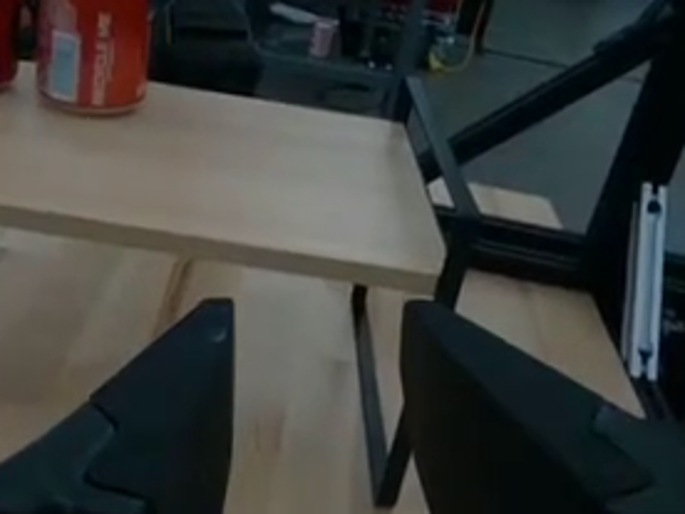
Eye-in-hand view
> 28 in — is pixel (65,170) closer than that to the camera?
Yes
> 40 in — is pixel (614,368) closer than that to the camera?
Yes
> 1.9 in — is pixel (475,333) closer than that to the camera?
No
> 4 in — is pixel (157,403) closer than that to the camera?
Yes
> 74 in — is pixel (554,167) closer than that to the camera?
No
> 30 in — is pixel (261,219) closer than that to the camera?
Yes
